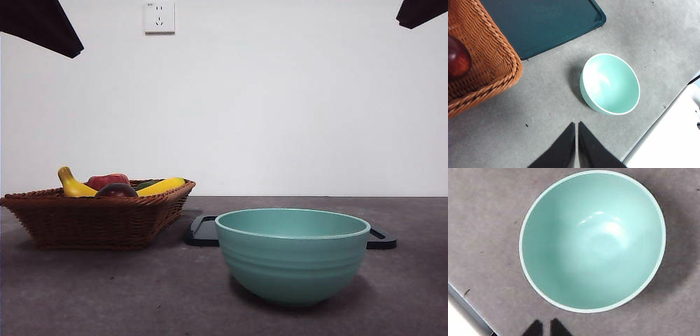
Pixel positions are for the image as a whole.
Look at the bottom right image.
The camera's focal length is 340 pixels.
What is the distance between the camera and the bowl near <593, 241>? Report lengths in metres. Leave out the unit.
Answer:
0.324
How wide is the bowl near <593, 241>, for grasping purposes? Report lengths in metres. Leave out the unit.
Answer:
0.114
